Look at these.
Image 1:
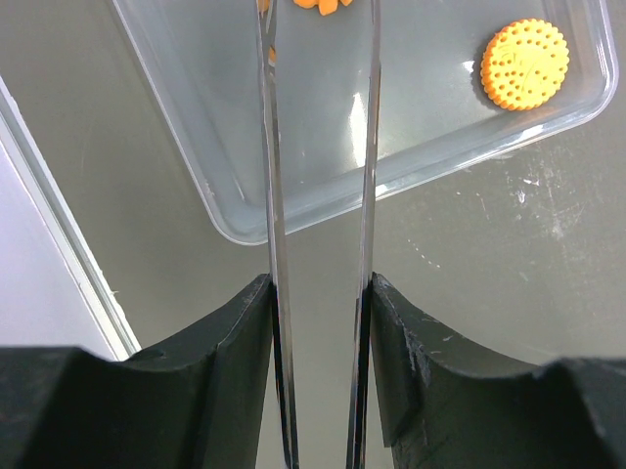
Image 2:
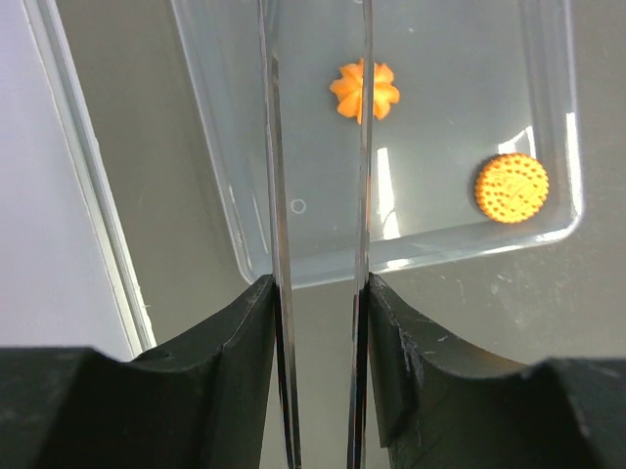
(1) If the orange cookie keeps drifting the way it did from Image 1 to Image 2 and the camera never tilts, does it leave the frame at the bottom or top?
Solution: Bottom
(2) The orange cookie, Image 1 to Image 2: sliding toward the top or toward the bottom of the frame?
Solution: Toward the bottom
